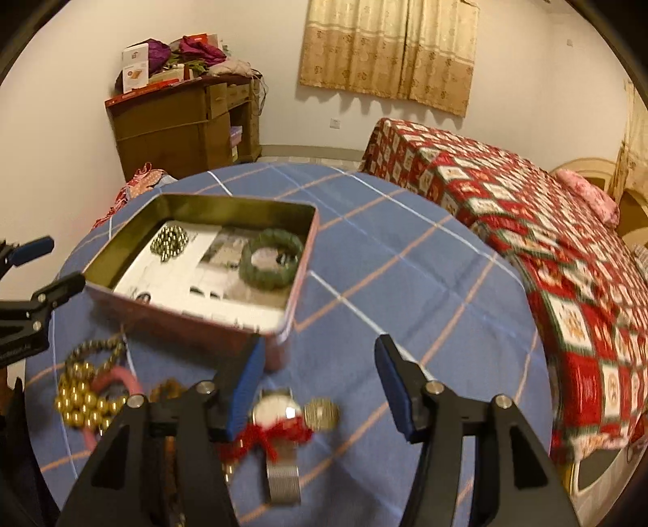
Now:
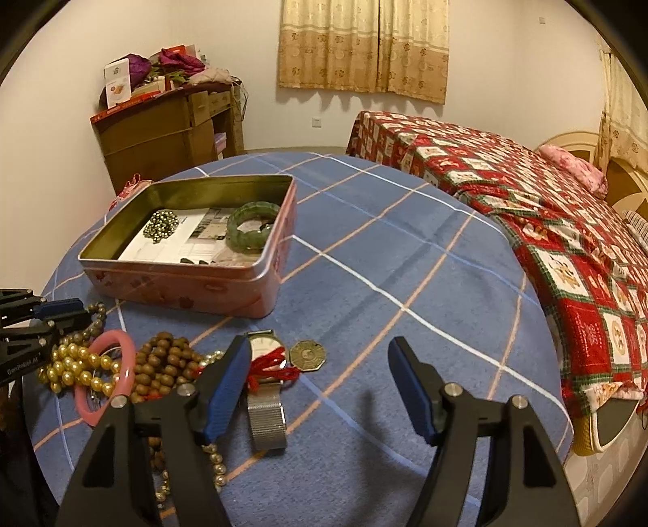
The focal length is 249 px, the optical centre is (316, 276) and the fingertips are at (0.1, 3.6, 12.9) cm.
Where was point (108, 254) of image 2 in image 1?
[113, 269]
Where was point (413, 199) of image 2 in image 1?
[436, 236]
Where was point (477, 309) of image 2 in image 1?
[487, 370]
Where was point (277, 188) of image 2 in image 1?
[297, 215]
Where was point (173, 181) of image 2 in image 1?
[184, 194]
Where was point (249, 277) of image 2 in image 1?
[270, 340]
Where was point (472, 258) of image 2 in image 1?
[490, 312]
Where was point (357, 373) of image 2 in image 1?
[368, 433]
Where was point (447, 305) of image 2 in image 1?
[460, 364]
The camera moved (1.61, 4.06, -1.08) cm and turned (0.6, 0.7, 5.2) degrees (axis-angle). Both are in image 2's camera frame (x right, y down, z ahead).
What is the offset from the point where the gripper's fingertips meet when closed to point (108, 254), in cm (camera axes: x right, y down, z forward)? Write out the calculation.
Match in image 1: (113, 269)
Lens distortion: too large to triangulate
Depth ≈ 20.3 cm
Right of the camera ≈ -23.0 cm
Down from the camera ≈ -2.4 cm
From the fingertips = (right, down, depth) - fingertips = (-23.0, -2.4, 20.3) - (0.1, 3.6, 12.9) = (-23.1, -6.0, 7.4) cm
Is that point where the fingertips would close? no
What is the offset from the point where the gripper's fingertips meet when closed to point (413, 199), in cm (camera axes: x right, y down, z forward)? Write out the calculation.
Match in image 1: (436, 236)
Lens distortion: too large to triangulate
Depth ≈ 30.3 cm
Right of the camera ≈ 13.0 cm
Down from the camera ≈ -10.3 cm
From the fingertips = (right, down, depth) - fingertips = (13.0, -10.3, 30.3) - (0.1, 3.6, 12.9) = (12.9, -13.9, 17.4) cm
Is that point where the fingertips would close? no
